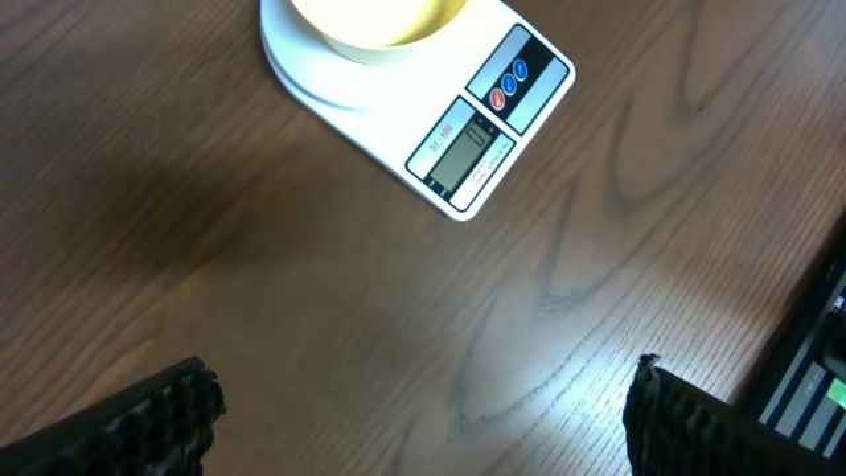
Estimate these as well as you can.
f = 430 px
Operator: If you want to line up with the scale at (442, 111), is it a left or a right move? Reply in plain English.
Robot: Pretty sure it's right.
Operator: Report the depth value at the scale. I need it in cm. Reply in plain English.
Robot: 30.7 centimetres.
